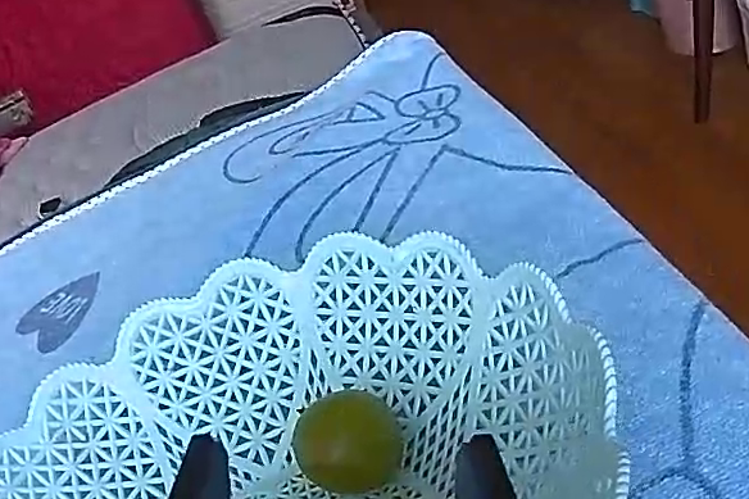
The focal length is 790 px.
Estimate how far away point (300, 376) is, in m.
0.29
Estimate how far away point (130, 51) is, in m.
3.00
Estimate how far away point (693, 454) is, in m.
0.22
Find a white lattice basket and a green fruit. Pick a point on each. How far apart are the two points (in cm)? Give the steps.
White lattice basket: at (461, 350), depth: about 25.5 cm
Green fruit: at (346, 438), depth: about 24.2 cm
Difference in the image plane: about 4.6 cm
Depth difference = 25.5 - 24.2 = 1.3 cm
Distance = sqrt(difference in the image plane^2 + depth difference^2) = sqrt(4.6^2 + 1.3^2) = 4.8 cm
